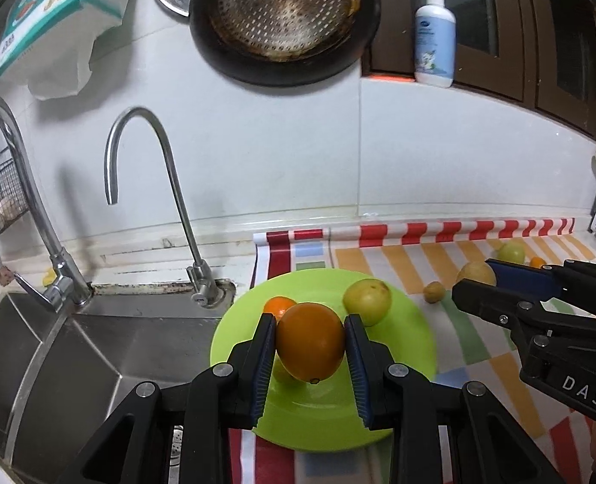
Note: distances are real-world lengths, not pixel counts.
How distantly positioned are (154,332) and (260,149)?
0.934ft

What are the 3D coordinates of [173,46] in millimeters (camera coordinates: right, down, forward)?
(-165, -256, 244)

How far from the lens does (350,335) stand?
0.332ft

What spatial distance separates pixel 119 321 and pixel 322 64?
43.9 centimetres

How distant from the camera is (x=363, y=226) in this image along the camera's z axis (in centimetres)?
37.3

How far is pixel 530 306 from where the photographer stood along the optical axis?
0.08m

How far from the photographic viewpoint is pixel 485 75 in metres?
0.31

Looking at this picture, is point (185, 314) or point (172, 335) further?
point (185, 314)

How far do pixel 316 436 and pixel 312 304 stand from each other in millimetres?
126

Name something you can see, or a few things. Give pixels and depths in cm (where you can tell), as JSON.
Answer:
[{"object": "sink", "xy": [55, 348]}, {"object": "large orange", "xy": [310, 341], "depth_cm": 10.2}, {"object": "lime plate", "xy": [403, 348], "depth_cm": 22.8}, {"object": "yellow-green fruit", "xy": [366, 301], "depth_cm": 24.4}]

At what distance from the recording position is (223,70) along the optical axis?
26.7 centimetres

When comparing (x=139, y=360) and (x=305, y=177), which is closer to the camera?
(x=139, y=360)

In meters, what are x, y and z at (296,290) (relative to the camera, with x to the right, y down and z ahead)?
(-0.001, 0.057, 0.310)

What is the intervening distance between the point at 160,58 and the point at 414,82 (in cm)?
34.3

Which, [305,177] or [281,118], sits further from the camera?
[305,177]

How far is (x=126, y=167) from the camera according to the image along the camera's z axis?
33.3 cm

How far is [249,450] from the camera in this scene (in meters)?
0.16

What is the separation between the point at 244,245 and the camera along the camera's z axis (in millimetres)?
397
